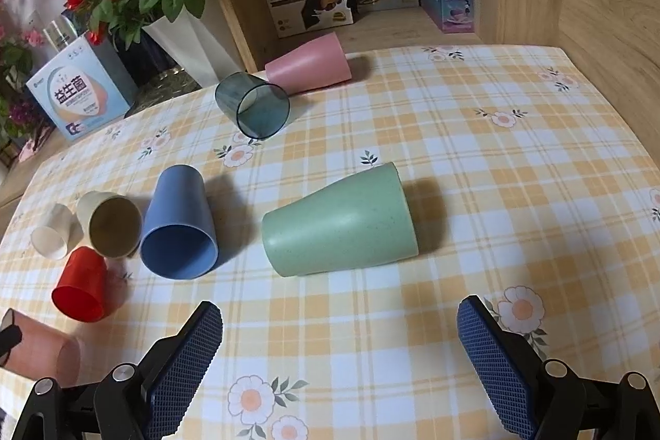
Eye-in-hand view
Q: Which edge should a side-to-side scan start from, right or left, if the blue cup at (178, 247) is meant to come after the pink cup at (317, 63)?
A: right
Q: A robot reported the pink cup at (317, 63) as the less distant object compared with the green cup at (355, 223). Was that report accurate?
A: no
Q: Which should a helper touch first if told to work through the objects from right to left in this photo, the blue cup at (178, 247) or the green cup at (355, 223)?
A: the green cup
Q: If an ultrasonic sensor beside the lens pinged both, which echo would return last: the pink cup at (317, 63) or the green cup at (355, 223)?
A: the pink cup
